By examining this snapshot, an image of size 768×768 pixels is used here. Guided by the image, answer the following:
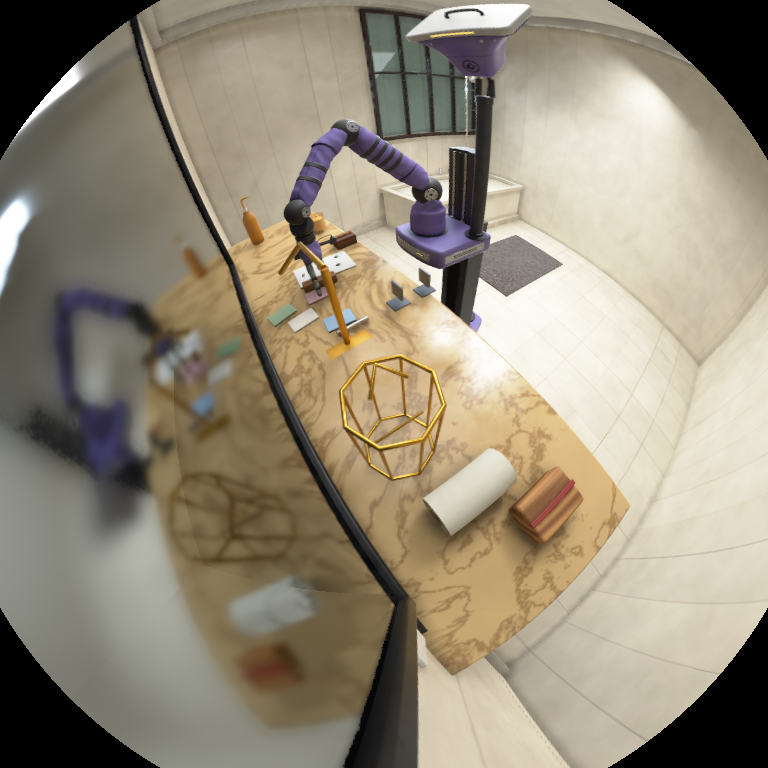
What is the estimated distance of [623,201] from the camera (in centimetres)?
146.4

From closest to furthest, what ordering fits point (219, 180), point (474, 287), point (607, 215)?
point (474, 287), point (219, 180), point (607, 215)

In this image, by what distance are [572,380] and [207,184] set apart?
334.5cm

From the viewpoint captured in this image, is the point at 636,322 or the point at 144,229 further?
the point at 636,322

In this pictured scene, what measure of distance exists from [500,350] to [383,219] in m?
2.19

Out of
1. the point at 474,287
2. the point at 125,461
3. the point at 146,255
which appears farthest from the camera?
the point at 474,287

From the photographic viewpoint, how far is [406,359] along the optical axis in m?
0.41

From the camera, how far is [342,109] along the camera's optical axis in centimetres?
155.0

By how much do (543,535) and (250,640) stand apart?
1.618 feet

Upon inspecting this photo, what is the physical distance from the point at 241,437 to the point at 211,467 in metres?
0.09

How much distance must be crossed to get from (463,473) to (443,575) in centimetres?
21.2

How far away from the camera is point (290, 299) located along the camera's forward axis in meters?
0.86

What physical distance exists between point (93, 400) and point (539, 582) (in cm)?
66.8

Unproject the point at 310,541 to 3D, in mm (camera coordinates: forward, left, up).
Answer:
(246, 79, -169)

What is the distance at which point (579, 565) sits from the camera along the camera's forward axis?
1.208ft

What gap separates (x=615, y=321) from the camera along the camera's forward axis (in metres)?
1.83

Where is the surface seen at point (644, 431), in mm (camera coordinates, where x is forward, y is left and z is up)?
(1295, -1934, -353)

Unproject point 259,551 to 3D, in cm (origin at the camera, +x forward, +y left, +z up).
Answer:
(14.7, 8.7, -11.7)

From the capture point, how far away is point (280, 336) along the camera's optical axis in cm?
77.3

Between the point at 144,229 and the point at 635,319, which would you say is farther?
the point at 635,319

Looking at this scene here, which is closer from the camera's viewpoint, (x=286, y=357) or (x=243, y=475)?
(x=243, y=475)

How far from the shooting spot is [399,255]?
8.169ft

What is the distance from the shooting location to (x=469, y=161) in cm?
72.2
